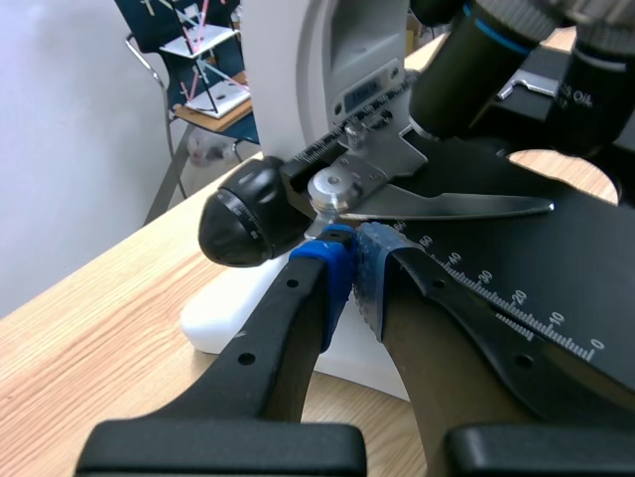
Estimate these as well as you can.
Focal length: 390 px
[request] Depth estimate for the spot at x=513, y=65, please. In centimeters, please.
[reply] 10.0 centimeters
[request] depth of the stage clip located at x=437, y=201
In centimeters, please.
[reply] 12.5 centimeters
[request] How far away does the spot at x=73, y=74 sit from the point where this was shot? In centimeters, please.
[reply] 111.0 centimeters
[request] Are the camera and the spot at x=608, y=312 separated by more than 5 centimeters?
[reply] Yes
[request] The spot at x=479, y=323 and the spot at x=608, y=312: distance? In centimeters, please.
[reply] 4.6 centimeters
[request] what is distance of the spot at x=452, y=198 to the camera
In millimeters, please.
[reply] 125 millimeters
